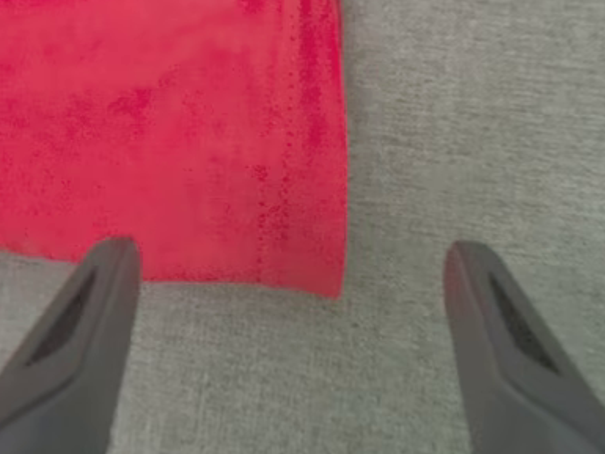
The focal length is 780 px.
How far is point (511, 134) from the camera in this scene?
17.0 cm

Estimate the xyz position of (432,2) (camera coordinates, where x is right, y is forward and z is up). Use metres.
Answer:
(0.030, 0.176, 0.052)

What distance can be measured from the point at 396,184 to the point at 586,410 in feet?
0.311

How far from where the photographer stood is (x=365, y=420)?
0.557ft

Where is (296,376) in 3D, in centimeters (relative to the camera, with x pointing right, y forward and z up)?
(-0.1, 17.3, -3.2)

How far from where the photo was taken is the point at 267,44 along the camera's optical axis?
0.161 metres

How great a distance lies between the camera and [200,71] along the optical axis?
0.162m

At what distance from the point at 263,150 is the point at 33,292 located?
67 millimetres

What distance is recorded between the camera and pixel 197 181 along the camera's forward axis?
0.165 metres

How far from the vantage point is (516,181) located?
0.169 meters

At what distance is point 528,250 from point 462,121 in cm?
3.1

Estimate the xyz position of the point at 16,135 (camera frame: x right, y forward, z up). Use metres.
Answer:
(-0.064, 0.170, 0.020)

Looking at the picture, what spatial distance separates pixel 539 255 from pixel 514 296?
0.073 metres

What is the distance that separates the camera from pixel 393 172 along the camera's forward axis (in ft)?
0.568

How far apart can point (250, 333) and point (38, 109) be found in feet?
0.224

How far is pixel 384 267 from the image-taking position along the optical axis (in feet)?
0.562

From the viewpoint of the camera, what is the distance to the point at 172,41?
6.47 inches

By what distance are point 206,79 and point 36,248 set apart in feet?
0.180
